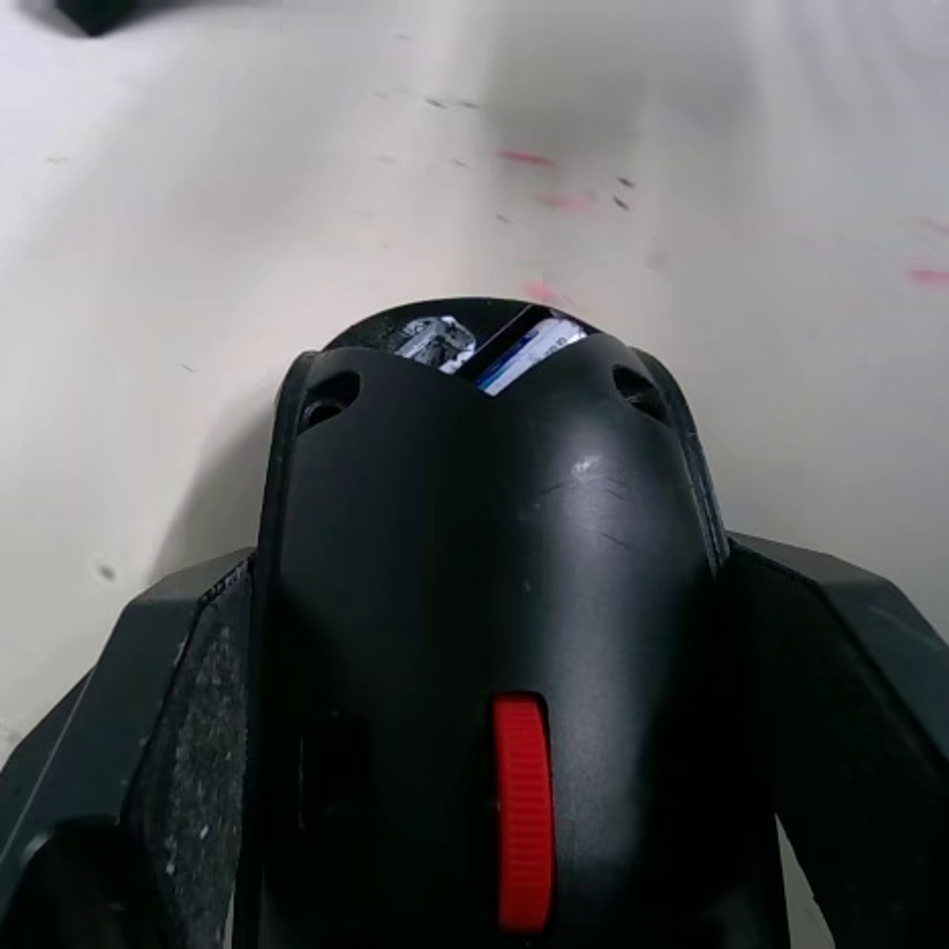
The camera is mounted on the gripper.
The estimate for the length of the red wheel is 0.020 m.
